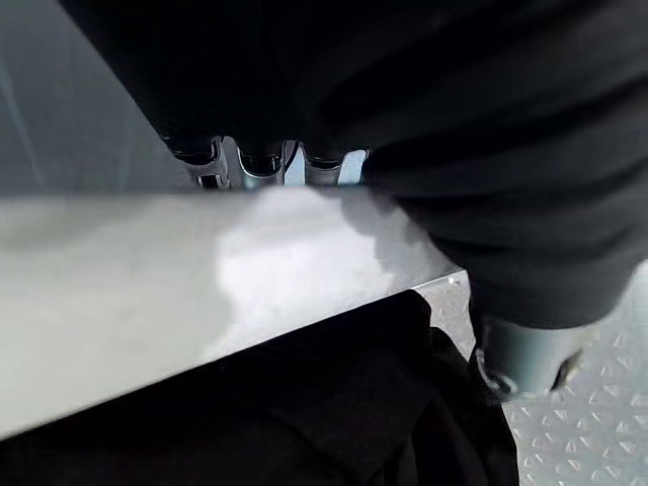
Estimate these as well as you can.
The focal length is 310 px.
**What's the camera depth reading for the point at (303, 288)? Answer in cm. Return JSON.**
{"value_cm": 9.4}

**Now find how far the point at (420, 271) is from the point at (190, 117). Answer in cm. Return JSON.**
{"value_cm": 9.5}

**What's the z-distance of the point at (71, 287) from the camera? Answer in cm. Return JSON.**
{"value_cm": 6.7}

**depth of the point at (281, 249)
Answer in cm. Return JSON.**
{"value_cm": 8.3}

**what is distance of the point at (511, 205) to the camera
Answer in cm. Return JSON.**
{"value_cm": 7.1}

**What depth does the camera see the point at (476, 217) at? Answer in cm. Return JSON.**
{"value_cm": 7.4}

